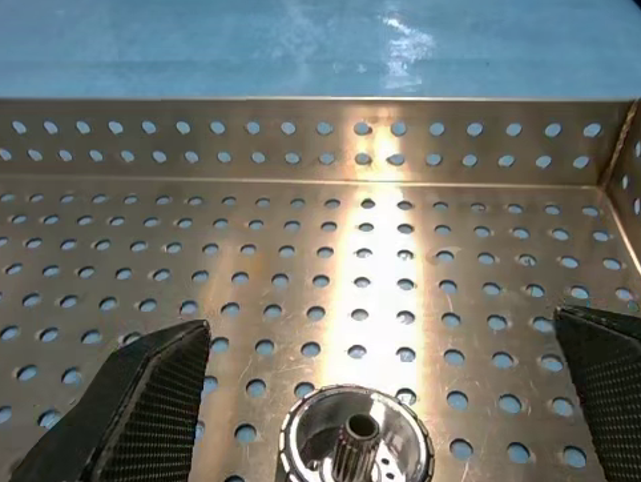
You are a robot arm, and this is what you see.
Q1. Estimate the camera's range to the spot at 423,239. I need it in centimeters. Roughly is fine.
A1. 21 cm

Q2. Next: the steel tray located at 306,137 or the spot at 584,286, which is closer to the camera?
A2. the spot at 584,286

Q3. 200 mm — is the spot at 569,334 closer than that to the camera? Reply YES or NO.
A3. YES

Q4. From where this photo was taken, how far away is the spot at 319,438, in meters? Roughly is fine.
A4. 0.13 m

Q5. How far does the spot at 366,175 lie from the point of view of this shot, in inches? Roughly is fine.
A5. 9 in

